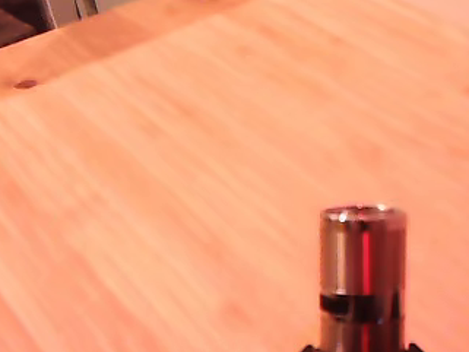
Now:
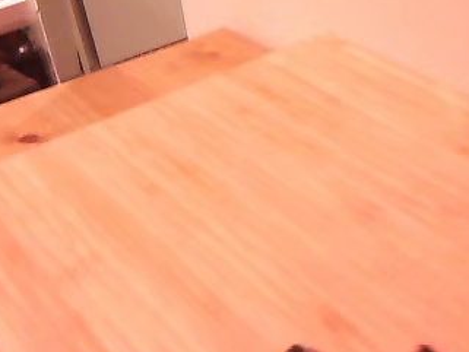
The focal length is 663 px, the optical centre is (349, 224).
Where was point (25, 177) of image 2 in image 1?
[22, 118]
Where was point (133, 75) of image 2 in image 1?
[131, 18]
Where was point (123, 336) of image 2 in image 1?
[125, 277]
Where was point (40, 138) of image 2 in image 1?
[37, 82]
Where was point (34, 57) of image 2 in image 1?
[30, 2]
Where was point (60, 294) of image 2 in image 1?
[61, 235]
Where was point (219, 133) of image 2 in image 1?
[220, 74]
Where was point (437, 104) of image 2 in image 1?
[444, 44]
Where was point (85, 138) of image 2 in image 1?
[82, 78]
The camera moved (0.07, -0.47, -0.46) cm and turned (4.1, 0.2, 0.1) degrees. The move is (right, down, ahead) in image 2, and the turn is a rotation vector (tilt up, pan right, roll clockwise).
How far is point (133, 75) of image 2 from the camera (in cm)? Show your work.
In image 1: (131, 18)
Lens distortion: small
With the camera's turn undone = (131, 18) rotated by (-4.1, -0.2, -0.1) degrees = (132, 69)
Parallax in y = 69 - 75 = -6 px, too small to triangulate
Estimated depth ≈ 69.4 cm
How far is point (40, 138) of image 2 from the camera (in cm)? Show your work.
In image 1: (37, 82)
Lens distortion: small
With the camera's turn undone = (37, 82) rotated by (-4.1, -0.2, -0.1) degrees = (38, 131)
Parallax in y = 131 - 138 = -7 px, too small to triangulate
Estimated depth ≈ 59.9 cm
